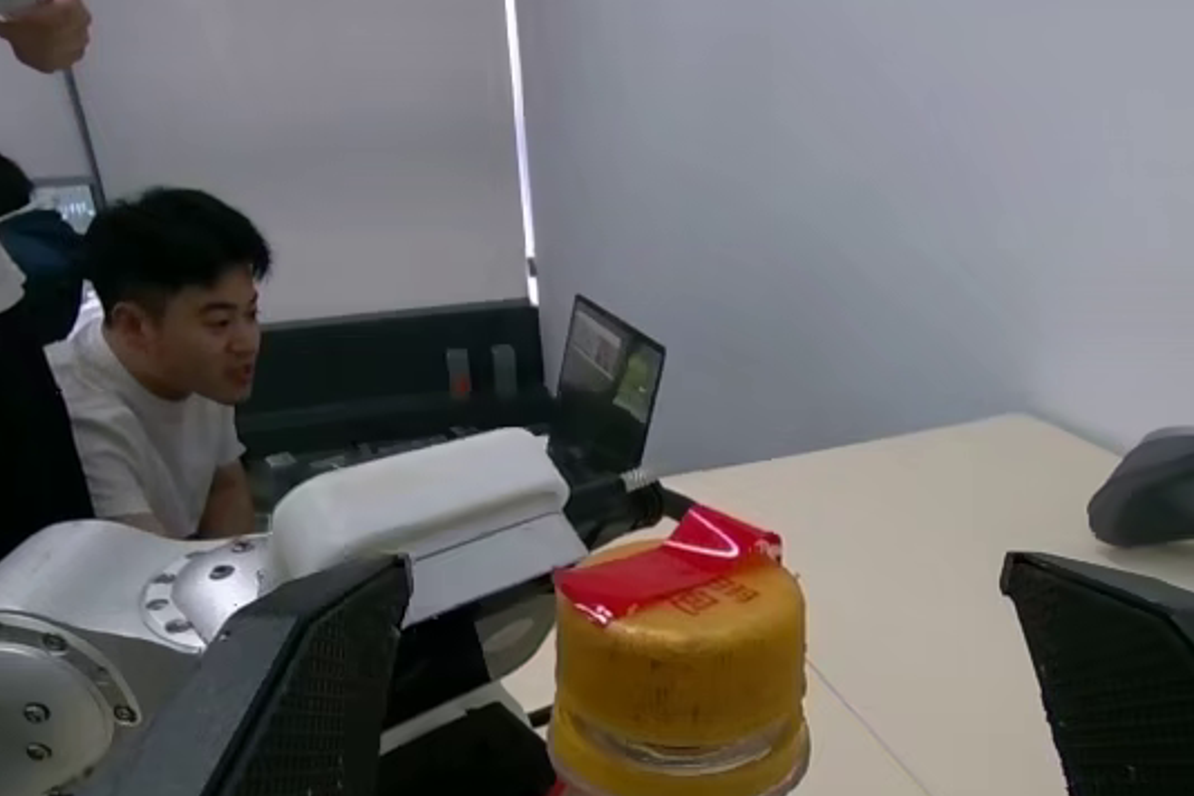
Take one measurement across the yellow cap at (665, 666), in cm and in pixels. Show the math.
True size ≈ 2.7 cm
Opposite edges: (557, 666), (803, 666)
Size in the image = 803 - 557 = 246 px
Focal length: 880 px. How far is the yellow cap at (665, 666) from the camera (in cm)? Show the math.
Depth = focal length · true size / size in the image = 880 · 2.7 / 246 = 9.7 cm
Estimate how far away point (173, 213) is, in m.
0.929
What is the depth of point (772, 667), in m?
0.093
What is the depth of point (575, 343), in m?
1.015
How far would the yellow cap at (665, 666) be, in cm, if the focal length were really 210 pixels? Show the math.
Depth = focal length · true size / size in the image = 210 · 2.7 / 246 = 2.3 cm
